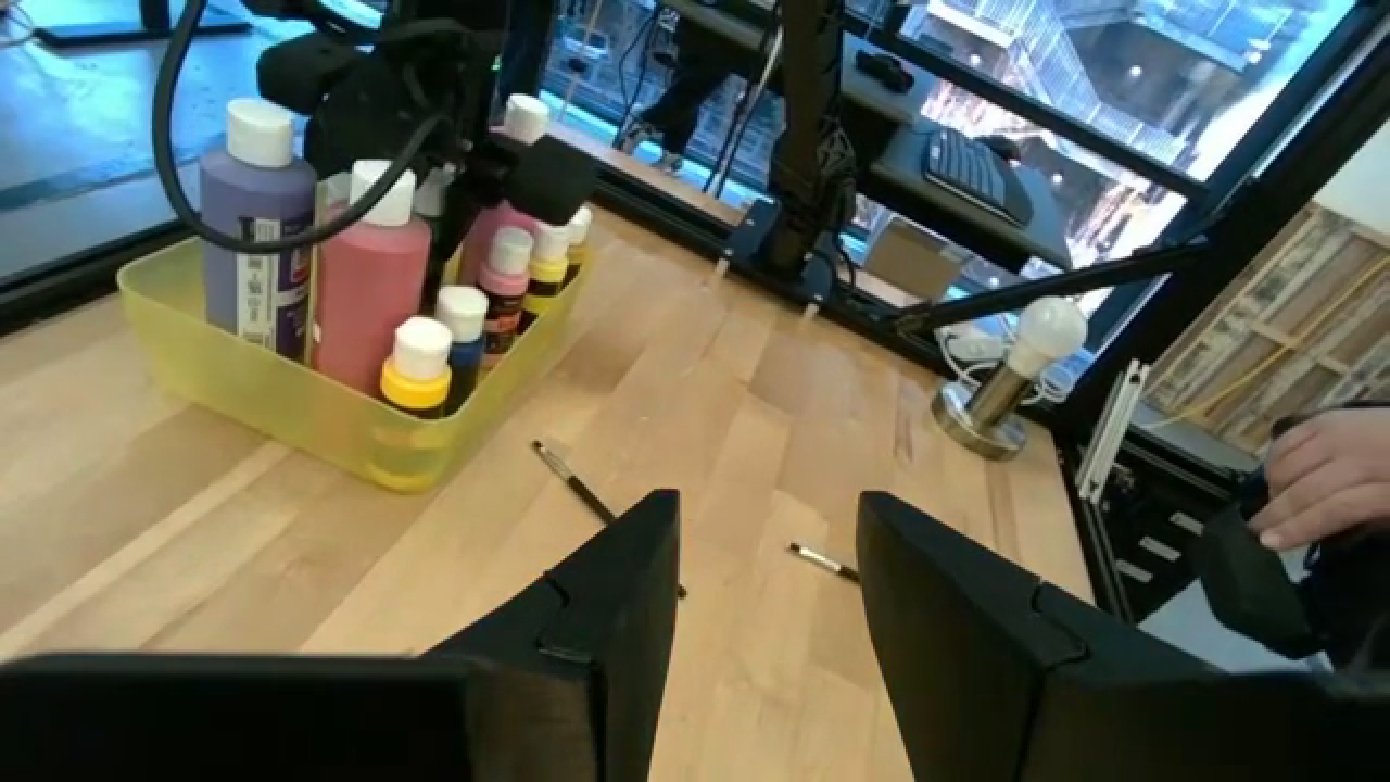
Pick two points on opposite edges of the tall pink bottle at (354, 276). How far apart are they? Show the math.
Actual size ≈ 4.9 cm
Opposite edges: (317, 270), (419, 288)
Size in the image = √((419 - 317)² + (288 - 270)²) = 104 px
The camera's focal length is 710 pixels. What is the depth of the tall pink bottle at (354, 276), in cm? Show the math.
Distance from the camera = focal length × actual size / size in the image = 710 × 4.9 / 104 = 33.5 cm
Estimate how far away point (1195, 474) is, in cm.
77.3
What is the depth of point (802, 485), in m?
0.535
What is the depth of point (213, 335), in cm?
34.6
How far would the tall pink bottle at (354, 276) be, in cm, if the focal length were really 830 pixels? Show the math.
Distance from the camera = focal length × actual size / size in the image = 830 × 4.9 / 104 = 39.1 cm
